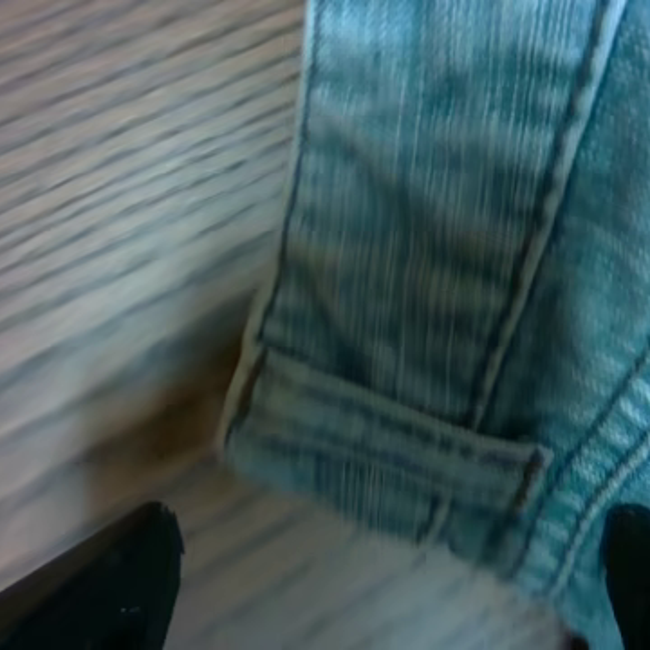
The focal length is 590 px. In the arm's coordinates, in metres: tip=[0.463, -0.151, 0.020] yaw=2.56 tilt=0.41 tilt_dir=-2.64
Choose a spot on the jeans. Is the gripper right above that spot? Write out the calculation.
Jeans: at (632, 271)
Spot straight below the gripper: (370, 492)
Error right in the image ≈ 0.049 m
Error up in the image ≈ 0.043 m
Image right, in the arm's axes = (cos(yaw), sin(yaw)) = (cos(2.56), sin(2.56)) = (-0.836, 0.549)
Image up, in the arm's axes = (-sin(yaw), cos(yaw)) = (-0.549, -0.836)
Move = error right × image right + error up × image up = 0.049 × (-0.836, 0.549) + 0.043 × (-0.549, -0.836) = (-0.065, -0.009) m
Goal = tip + move = (0.463, -0.151) + (-0.065, -0.009) = (0.398, -0.160) m
Length of the move = √((-0.065)² + (-0.009)²) = 0.066 m
Lined up (within 0.02 m)? 0.066 ≥ 0.02, so no
